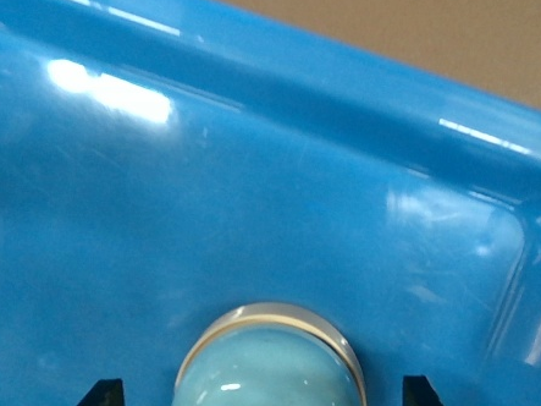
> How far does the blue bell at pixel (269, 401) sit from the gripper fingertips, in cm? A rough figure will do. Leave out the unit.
4
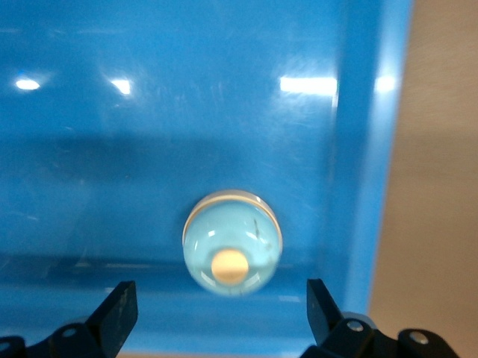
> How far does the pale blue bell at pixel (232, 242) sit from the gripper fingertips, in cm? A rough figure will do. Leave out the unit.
3
